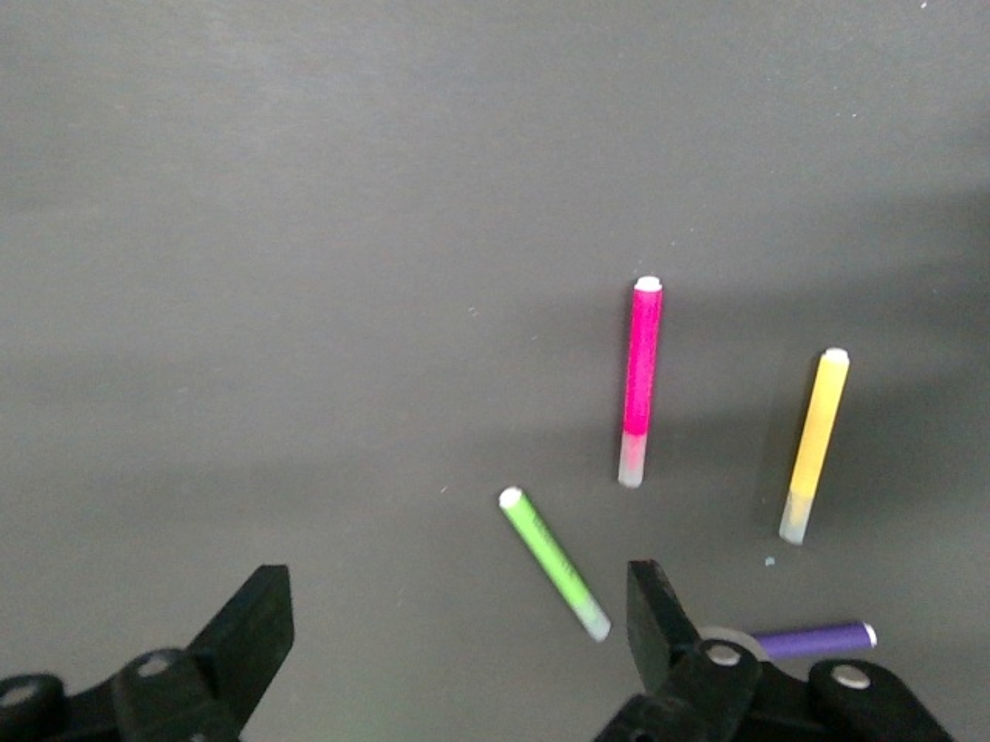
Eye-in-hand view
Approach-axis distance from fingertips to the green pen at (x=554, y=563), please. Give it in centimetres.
~23.4 centimetres
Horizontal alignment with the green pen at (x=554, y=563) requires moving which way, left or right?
right
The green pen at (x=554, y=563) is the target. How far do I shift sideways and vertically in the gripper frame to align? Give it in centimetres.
right: 4.7 centimetres, down: 8.4 centimetres
